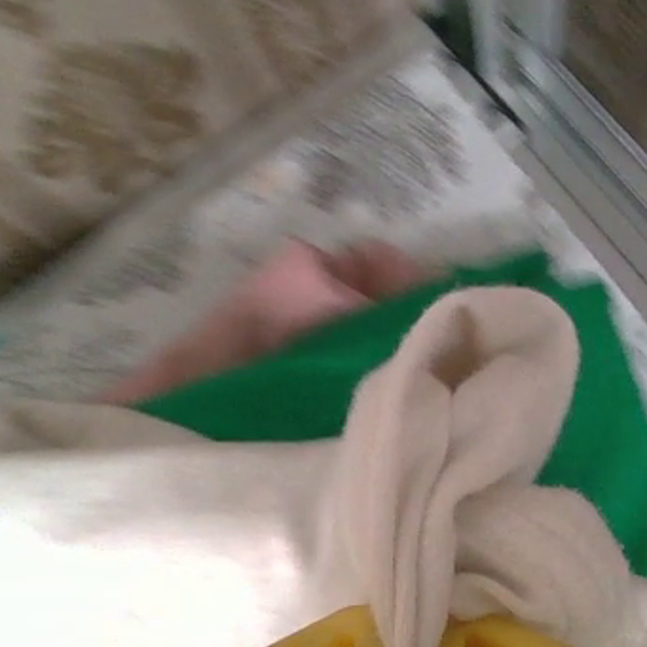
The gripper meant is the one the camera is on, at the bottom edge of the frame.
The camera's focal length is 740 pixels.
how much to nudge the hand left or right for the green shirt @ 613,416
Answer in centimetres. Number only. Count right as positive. 5.1
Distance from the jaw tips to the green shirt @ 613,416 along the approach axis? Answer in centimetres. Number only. 8.5
